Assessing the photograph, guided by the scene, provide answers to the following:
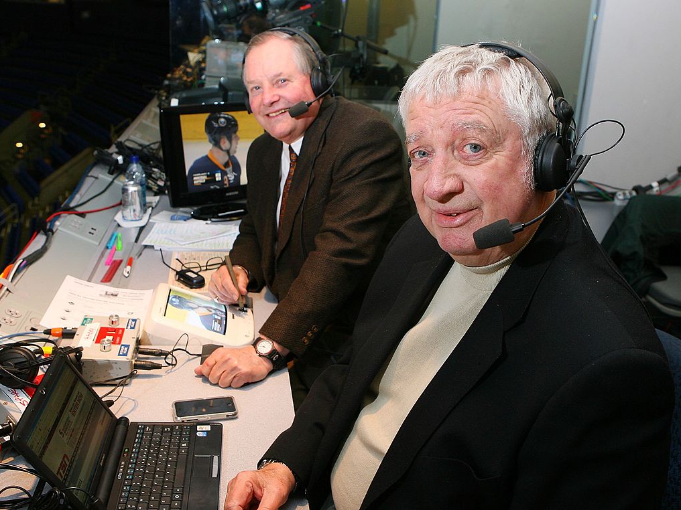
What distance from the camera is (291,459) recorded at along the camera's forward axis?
1126 millimetres

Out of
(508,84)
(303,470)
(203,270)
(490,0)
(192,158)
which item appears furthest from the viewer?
(490,0)

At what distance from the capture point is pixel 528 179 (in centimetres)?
91

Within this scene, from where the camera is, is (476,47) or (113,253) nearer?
(476,47)

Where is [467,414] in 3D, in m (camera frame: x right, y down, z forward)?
(0.20, 0.25, 0.93)

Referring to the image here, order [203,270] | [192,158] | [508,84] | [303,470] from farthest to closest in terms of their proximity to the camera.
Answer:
[192,158] → [203,270] → [303,470] → [508,84]

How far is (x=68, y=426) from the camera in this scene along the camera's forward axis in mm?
967

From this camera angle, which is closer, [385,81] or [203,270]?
[203,270]

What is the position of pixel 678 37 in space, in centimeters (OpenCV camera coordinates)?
(160, -103, 281)

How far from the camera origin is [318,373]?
1.64m

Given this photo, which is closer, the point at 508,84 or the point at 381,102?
the point at 508,84

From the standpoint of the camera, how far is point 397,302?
1184 mm

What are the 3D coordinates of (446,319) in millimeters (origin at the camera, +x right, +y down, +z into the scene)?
(188, 115, 1060)

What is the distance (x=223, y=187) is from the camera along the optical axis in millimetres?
2419

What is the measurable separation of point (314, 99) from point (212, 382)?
888 mm

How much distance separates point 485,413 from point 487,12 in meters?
2.62

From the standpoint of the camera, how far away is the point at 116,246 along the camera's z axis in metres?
2.05

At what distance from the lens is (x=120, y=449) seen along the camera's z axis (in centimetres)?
110

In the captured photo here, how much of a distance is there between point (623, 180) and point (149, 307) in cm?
251

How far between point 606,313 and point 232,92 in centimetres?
202

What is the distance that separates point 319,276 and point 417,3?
216 cm

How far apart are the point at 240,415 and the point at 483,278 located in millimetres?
593

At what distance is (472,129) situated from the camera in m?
0.90
